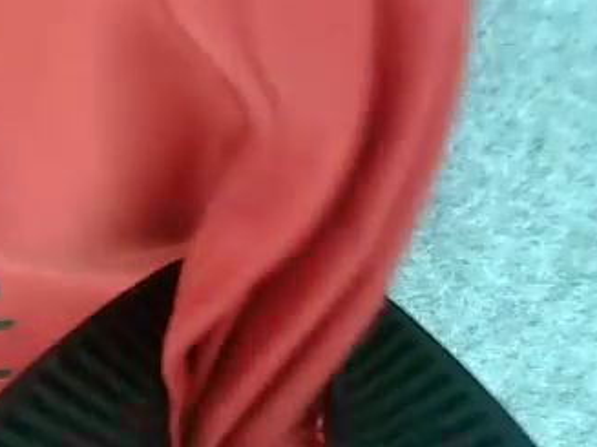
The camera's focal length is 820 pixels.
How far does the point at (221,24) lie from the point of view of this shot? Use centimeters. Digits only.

11.4

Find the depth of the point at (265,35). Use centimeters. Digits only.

11.3

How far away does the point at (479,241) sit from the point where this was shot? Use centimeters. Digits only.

16.4

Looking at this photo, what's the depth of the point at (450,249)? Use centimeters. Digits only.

16.5

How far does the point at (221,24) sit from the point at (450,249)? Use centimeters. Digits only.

7.3

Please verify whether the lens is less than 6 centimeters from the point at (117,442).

No

